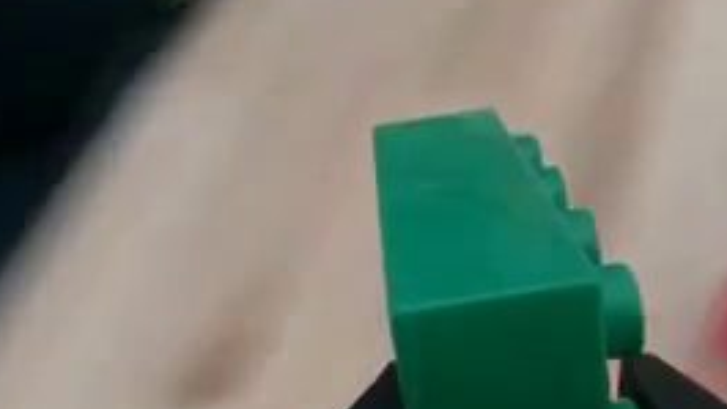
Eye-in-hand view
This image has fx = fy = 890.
1. How much farther from the viewer is point (124, 61) than the green block near (489, 339) (centimetres)? Answer in JSON.
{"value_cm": 28.5}
2. what's the gap in depth from point (426, 185) to point (209, 289)
I need it in centimetres. Answer in JSON.
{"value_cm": 17.8}
3. How far does the camera sit from the smooth underside near (508, 404) (centimetres)? Answer in JSON.
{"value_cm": 8.2}
4. If I'm looking through this camera, how far away is point (522, 67) (centimetres)? Answer in JSON.
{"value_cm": 32.3}
